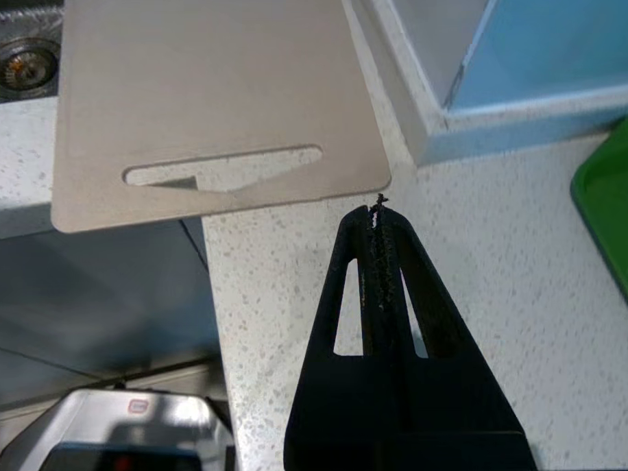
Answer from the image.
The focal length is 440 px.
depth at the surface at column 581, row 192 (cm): 33.3
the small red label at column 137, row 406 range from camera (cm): 86.0
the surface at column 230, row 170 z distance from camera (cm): 34.7
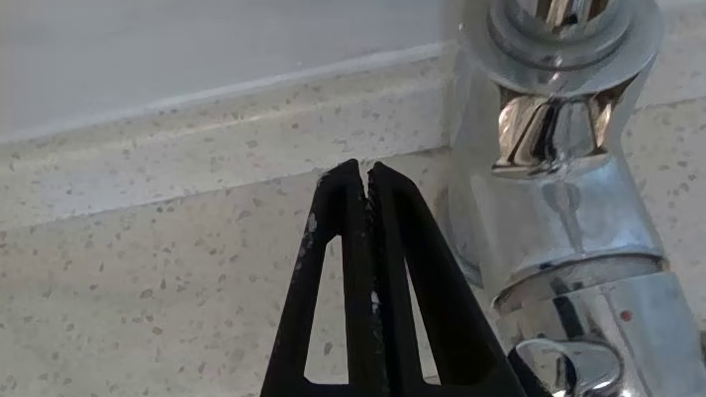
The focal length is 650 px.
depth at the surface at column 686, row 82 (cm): 27.0
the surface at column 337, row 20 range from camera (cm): 24.9
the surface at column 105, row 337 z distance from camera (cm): 25.1
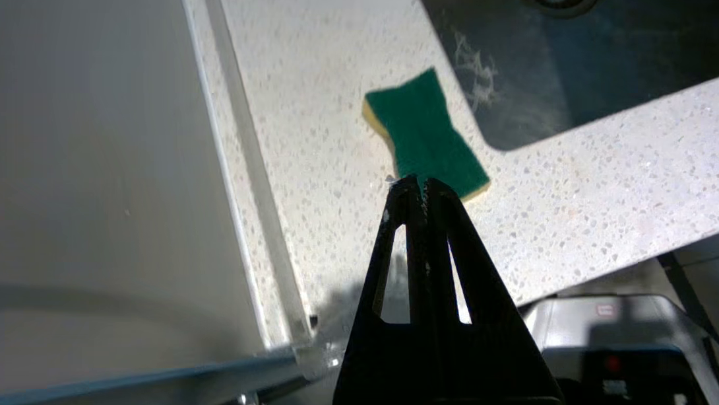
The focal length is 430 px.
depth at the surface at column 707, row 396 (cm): 75.0
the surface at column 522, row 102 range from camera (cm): 52.4
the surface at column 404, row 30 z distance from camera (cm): 32.8
